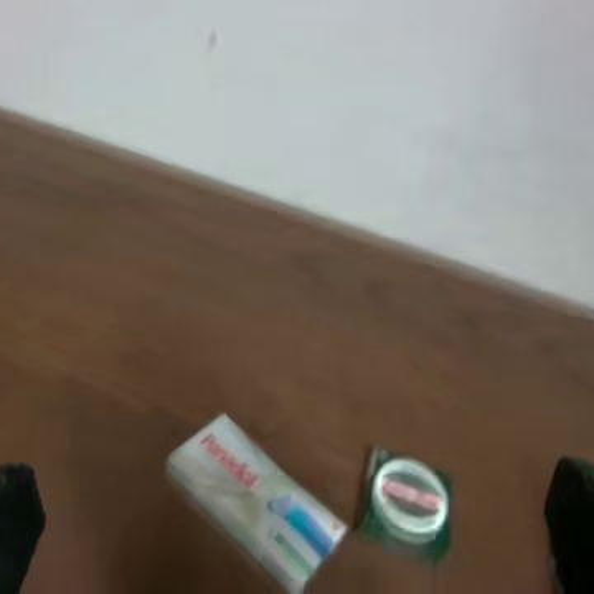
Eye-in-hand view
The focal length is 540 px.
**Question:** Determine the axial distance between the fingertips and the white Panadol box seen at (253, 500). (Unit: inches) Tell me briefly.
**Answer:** About 7.4 inches.

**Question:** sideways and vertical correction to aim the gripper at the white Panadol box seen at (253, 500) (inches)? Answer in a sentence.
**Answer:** Jog 0.7 inches to the left and 8.0 inches down.

